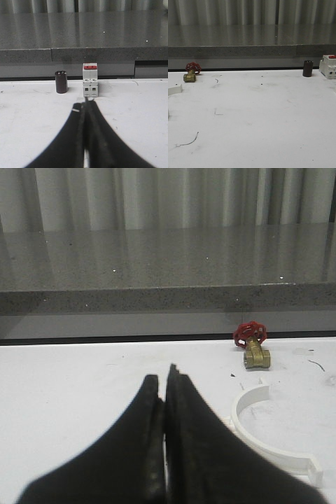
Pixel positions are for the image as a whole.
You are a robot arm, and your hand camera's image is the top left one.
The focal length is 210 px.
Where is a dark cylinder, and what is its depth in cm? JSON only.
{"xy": [61, 82], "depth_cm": 52.3}
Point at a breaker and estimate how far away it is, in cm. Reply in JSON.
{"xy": [90, 79], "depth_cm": 50.7}
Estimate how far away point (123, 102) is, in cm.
49.0
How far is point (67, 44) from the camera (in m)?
0.599
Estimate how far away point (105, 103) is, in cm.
48.9
